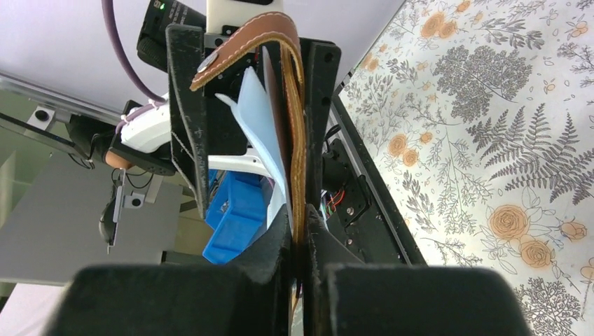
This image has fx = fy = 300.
- Estimate the camera's range to the spot at column 579, row 170.
[1] 295 mm
[2] 157 mm
- [1] 295 mm
- What depth would a depth sensor at the camera report for the spot at column 78, row 73?
[1] 2019 mm
[2] 3516 mm
[3] 666 mm
[4] 1160 mm
- [3] 666 mm
- What's the as-the-crow-flies distance from the spot at column 579, row 170 to the spot at column 355, row 162?
[1] 213 mm
[2] 345 mm
- [2] 345 mm
- Ranking the spot at column 174, row 147 and the spot at column 398, row 201 by distance from the camera, which comes out farther?
[1] the spot at column 398, row 201
[2] the spot at column 174, row 147
- [1] the spot at column 398, row 201
- Which is the far one, the spot at column 89, row 224 or the spot at column 355, row 162?
[1] the spot at column 355, row 162
[2] the spot at column 89, row 224
- [2] the spot at column 89, row 224
- Depth estimate for the spot at column 459, row 229, please.
[1] 380 mm
[2] 189 mm
[3] 538 mm
[4] 268 mm
- [1] 380 mm
- Kindly provide the distance between the spot at column 89, row 224 and the spot at column 459, row 229.
[1] 645 mm
[2] 332 mm
[3] 1252 mm
[4] 2432 mm
- [4] 2432 mm
